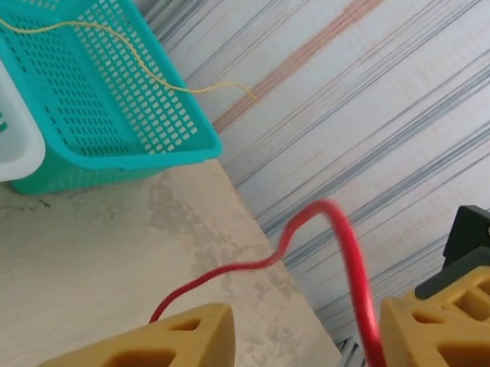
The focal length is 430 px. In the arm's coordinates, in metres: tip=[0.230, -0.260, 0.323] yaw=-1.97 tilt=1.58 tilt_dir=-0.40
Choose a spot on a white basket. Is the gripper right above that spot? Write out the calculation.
White basket: at (0, 144)
Going straight down, the gripper lands: below the picture
Offset right in the picture: about -0.110 m
Offset up in the picture: about 0.229 m
Picture right, in the arm's axes = (cos(yaw), sin(yaw)) = (cos(-1.97), sin(-1.97)) = (-0.389, -0.921)
Picture up, in the arm's axes = (-sin(yaw), cos(yaw)) = (0.921, -0.389)
Move = offset right * picture right + offset up * picture up = -0.110 * (-0.389, -0.921) + 0.229 * (0.921, -0.389) = (0.254, 0.012) m
New position = tip + move = (0.230, -0.260) + (0.254, 0.012) = (0.484, -0.248) m
Distance to move = sqrt(0.254^2 + 0.012^2) = 0.254 m
Lined up (within 0.02 m)? 0.254 >= 0.02, so no
